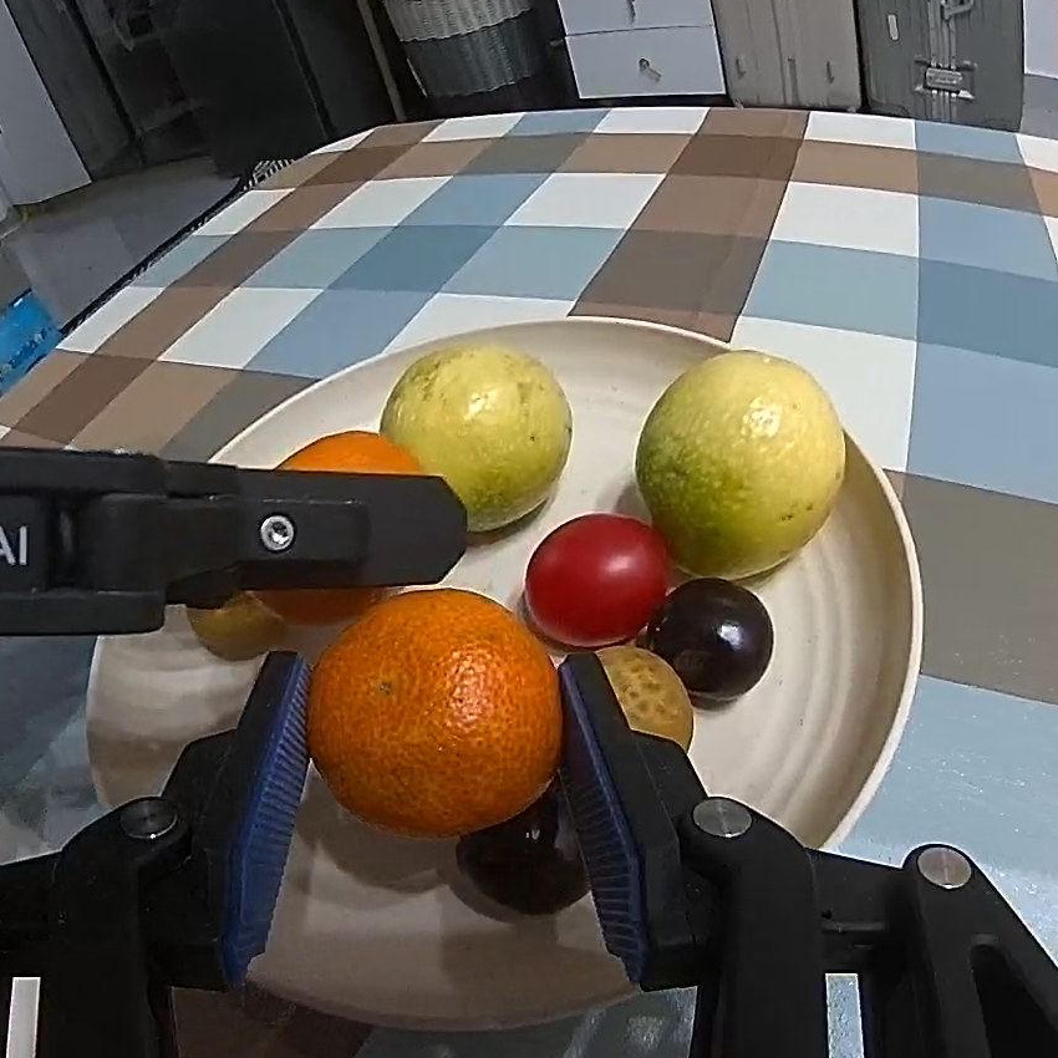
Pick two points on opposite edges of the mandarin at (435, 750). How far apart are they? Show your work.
Real size: about 3.9 cm
Edge pixels: (435, 589), (435, 837)
Apparent size = 837 - 589 = 248 px
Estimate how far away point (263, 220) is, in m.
0.466
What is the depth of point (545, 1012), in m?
0.099
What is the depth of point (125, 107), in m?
2.345
